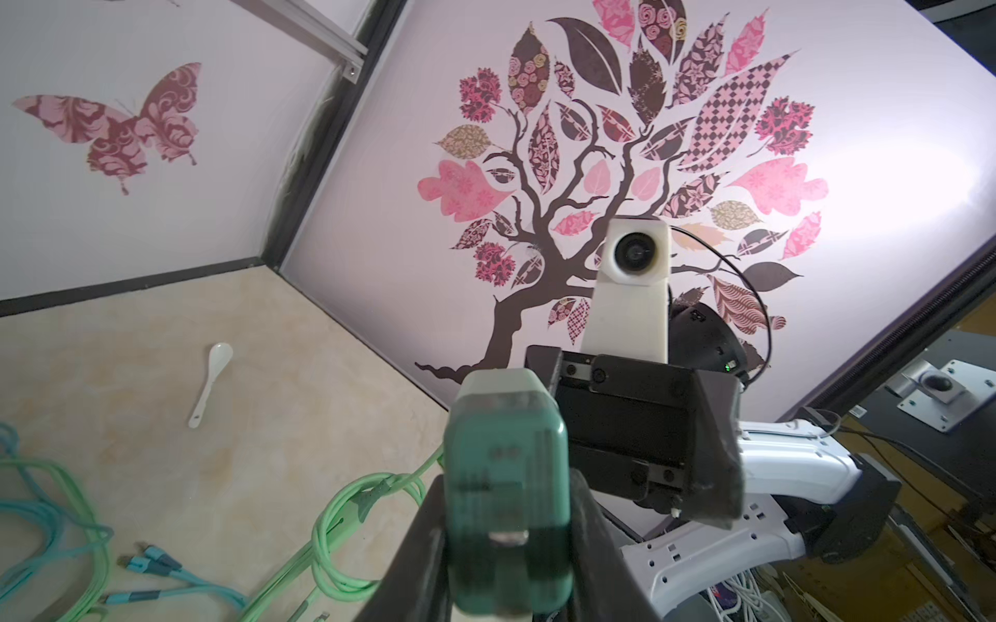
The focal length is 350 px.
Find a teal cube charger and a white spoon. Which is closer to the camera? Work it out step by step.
Teal cube charger: at (506, 482), depth ≈ 7.2 cm
White spoon: at (219, 357), depth ≈ 47.9 cm
Comparison: 7.2 < 47.9
Closer: teal cube charger
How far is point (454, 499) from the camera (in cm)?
7.2
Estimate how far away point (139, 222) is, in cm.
49.8
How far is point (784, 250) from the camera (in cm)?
60.1
